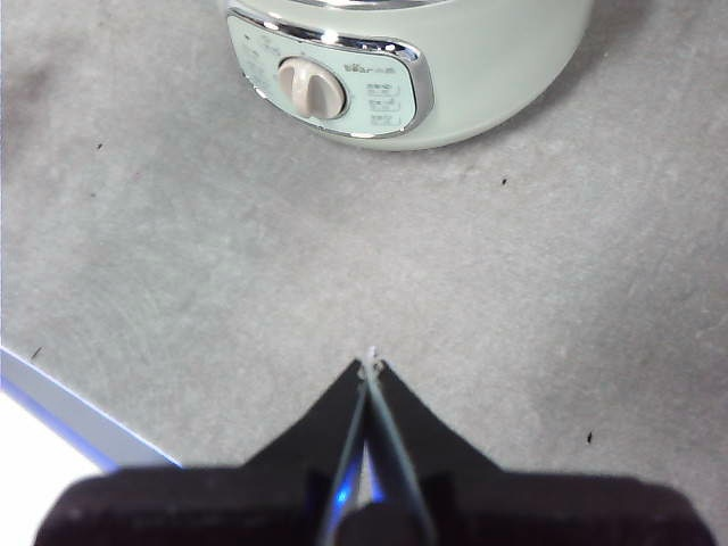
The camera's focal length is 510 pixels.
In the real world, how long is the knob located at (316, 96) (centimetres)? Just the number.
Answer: 3.8
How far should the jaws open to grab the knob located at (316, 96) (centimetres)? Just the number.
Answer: 2.6
